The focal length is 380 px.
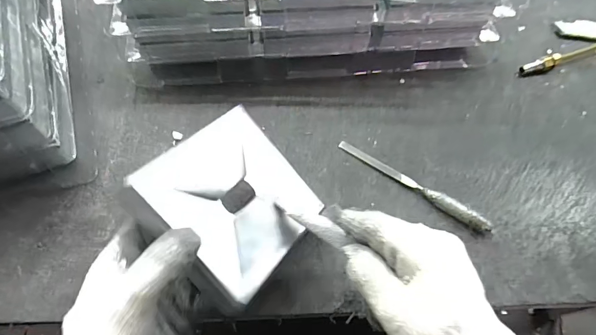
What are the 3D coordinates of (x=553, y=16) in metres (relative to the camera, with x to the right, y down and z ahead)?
(0.368, -0.218, 0.551)

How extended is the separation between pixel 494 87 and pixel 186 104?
38.9 cm

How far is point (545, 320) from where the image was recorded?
1051 mm

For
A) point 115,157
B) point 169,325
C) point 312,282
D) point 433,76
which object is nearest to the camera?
point 169,325

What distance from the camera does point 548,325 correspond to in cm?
104.4

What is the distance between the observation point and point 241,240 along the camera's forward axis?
0.309 metres

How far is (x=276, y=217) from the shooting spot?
33.4 cm

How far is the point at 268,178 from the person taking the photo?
0.344m

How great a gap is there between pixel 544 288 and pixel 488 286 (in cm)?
5.2

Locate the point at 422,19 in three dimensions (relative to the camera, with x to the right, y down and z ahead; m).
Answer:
(0.138, -0.164, 0.424)

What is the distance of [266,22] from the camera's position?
1.414ft

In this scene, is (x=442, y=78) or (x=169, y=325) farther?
(x=442, y=78)

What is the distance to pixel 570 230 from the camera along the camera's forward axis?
396mm

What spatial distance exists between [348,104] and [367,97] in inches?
1.04

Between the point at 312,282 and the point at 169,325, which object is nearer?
the point at 169,325

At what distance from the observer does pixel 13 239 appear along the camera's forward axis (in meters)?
0.376

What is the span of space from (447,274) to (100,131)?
388 mm

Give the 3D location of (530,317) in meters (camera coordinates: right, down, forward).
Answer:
(0.642, 0.415, 1.056)

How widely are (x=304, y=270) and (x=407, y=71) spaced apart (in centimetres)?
29.2

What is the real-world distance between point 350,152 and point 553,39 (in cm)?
35.3

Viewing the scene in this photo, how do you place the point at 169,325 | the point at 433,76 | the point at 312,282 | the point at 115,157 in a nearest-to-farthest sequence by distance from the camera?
the point at 169,325
the point at 312,282
the point at 115,157
the point at 433,76

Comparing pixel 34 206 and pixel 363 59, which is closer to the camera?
pixel 34 206

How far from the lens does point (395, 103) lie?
0.469m
